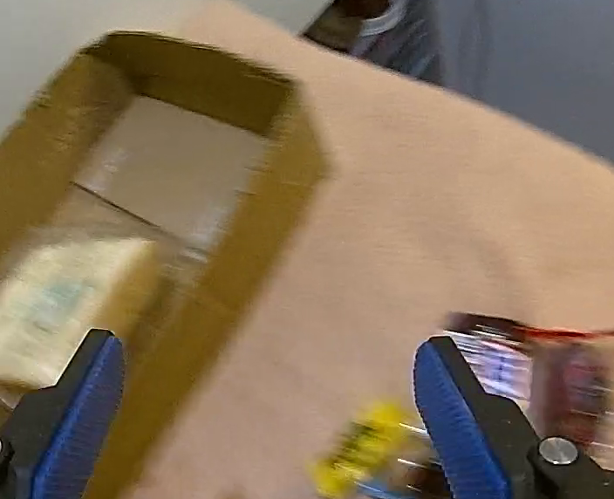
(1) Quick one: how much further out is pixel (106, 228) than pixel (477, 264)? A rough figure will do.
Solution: 6 cm
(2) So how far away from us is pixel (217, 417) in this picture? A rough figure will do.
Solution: 24 cm
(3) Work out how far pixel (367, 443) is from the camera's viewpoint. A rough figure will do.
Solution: 20 cm
